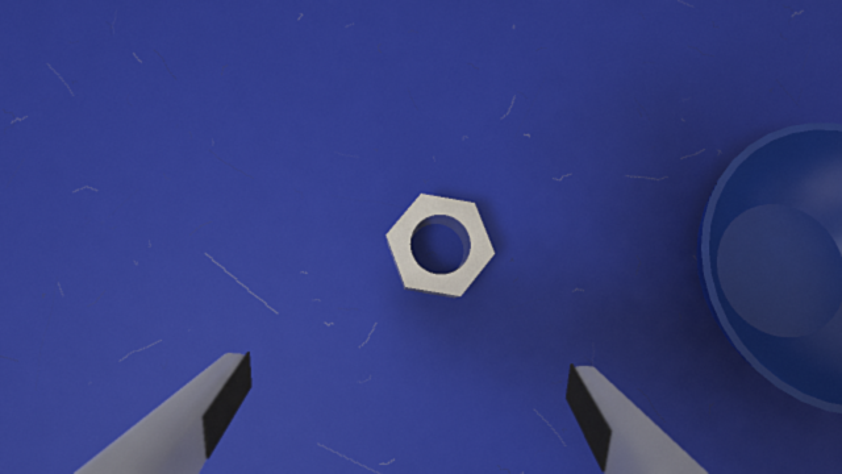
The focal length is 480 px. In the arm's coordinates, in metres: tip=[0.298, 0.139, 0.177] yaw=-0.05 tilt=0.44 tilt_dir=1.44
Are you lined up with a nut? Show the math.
Nut: at (449, 217)
Going straight down, the gripper lands at: (402, 347)
Offset right in the picture ≈ 0.016 m
Offset up in the picture ≈ 0.054 m
Picture right, in the arm's axes = (cos(yaw), sin(yaw)) = (cos(-0.05), sin(-0.05)) = (0.999, -0.050)
Picture up, in the arm's axes = (-sin(yaw), cos(yaw)) = (0.050, 0.999)
Move = offset right × picture right + offset up × picture up = 0.016 × (0.999, -0.050) + 0.054 × (0.050, 0.999) = (0.019, 0.053) m
Target = tip + move = (0.298, 0.139) + (0.019, 0.053) = (0.317, 0.192) m
Length of the move = √(0.019² + 0.053²) = 0.056 m
Lined up (within 0.02 m)? 0.056 ≥ 0.02, so no
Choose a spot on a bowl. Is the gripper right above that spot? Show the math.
Bowl: at (780, 260)
Going straight down, the gripper lands at: (402, 347)
Offset right in the picture ≈ 0.170 m
Offset up in the picture ≈ 0.046 m
Picture right, in the arm's axes = (cos(yaw), sin(yaw)) = (cos(-0.05), sin(-0.05)) = (0.999, -0.050)
Picture up, in the arm's axes = (-sin(yaw), cos(yaw)) = (0.050, 0.999)
Move = offset right × picture right + offset up × picture up = 0.170 × (0.999, -0.050) + 0.046 × (0.050, 0.999) = (0.172, 0.037) m
Target = tip + move = (0.298, 0.139) + (0.172, 0.037) = (0.470, 0.176) m
Length of the move = √(0.172² + 0.037²) = 0.176 m
Lined up (within 0.02 m)? 0.176 ≥ 0.02, so no
